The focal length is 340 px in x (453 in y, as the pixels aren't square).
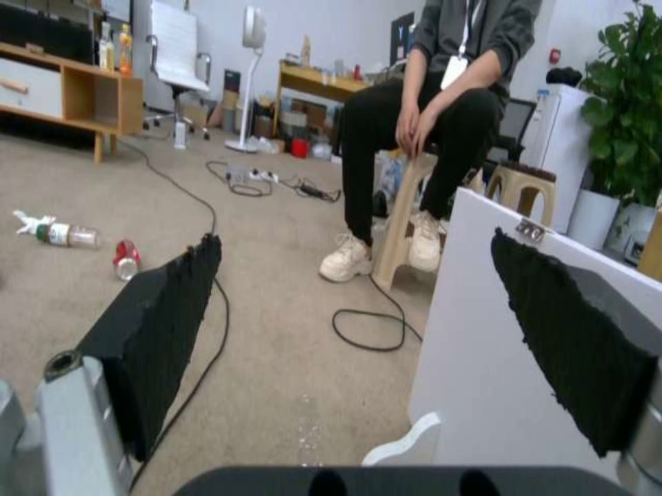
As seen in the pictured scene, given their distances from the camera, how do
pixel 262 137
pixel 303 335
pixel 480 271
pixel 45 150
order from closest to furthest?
1. pixel 480 271
2. pixel 303 335
3. pixel 45 150
4. pixel 262 137

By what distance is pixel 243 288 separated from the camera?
42.99 inches

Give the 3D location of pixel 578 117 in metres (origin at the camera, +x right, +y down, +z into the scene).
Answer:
(2.228, -0.877, 3.017)

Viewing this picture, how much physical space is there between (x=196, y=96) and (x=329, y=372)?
12.760 ft

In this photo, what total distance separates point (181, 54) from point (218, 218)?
2.426 meters

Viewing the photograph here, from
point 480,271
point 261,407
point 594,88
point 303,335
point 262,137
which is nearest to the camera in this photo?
point 480,271

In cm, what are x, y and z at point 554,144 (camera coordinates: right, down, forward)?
(203.8, -70.4, 306.0)

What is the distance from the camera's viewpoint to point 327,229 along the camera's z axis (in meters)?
1.805

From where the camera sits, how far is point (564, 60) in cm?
329.3

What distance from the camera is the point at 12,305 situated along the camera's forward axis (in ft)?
2.580

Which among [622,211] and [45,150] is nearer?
[45,150]

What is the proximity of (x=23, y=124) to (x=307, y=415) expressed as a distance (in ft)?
8.359

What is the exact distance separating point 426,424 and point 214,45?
4856 millimetres

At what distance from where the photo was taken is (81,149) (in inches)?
81.99

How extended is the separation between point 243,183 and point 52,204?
108.3cm

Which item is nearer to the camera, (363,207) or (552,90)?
(363,207)

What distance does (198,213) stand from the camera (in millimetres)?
1580

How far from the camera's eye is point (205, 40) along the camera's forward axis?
4465mm

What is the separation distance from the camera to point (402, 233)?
130.2cm

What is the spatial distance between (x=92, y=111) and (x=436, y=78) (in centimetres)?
204.1

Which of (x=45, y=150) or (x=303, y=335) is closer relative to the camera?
(x=303, y=335)

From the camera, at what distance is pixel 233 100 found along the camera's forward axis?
4.223 metres

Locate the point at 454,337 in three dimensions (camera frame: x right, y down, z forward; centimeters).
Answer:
(20.8, 11.8, 57.3)
